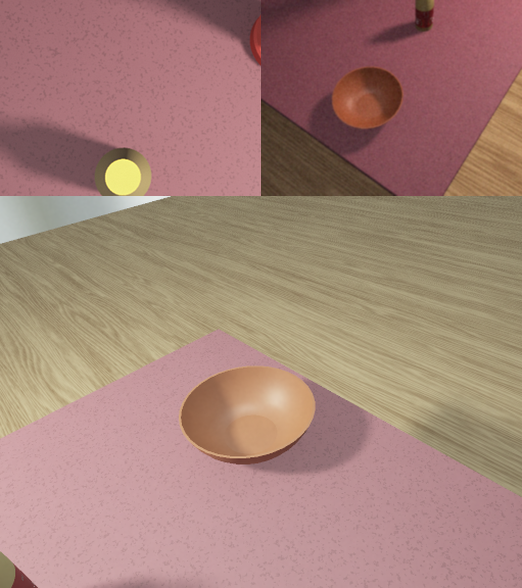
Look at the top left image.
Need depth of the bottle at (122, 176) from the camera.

385 millimetres.

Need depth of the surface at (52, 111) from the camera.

533 millimetres.

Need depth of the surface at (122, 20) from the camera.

551 millimetres.

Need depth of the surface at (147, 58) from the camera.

544 millimetres.

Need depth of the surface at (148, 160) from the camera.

526 millimetres.

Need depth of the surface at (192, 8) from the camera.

555 millimetres.

